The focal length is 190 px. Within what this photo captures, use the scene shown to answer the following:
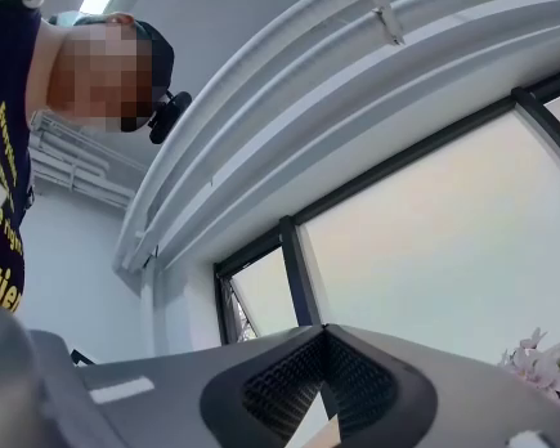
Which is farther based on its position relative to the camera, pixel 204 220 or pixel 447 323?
pixel 204 220

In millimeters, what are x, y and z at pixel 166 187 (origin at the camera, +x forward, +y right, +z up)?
(1485, -888, 283)

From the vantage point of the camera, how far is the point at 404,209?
880 mm

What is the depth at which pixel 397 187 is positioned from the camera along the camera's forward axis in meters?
0.937

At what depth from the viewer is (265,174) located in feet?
3.994

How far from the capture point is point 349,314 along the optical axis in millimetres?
949

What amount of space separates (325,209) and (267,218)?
1.262 ft

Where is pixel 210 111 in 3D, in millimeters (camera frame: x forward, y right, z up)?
(835, -332, 504)

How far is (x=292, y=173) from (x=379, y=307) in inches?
32.91

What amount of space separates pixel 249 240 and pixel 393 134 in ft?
3.984

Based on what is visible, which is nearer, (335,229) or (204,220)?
(335,229)

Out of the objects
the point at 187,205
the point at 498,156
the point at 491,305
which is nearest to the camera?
the point at 491,305

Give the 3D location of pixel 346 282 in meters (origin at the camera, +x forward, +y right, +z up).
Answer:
(1.011, 0.363, -0.329)

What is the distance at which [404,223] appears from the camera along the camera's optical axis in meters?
0.863

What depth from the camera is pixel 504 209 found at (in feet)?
1.715

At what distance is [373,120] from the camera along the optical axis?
2.511 ft

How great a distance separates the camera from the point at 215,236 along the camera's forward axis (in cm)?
142.3

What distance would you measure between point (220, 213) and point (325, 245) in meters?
0.803

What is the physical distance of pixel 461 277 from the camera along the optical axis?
60.8 centimetres

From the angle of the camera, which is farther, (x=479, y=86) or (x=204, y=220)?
(x=204, y=220)

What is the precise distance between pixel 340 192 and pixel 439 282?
73.9 cm

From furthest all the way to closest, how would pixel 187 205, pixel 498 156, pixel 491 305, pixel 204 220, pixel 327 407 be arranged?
pixel 204 220 → pixel 187 205 → pixel 327 407 → pixel 498 156 → pixel 491 305

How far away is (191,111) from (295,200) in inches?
28.39
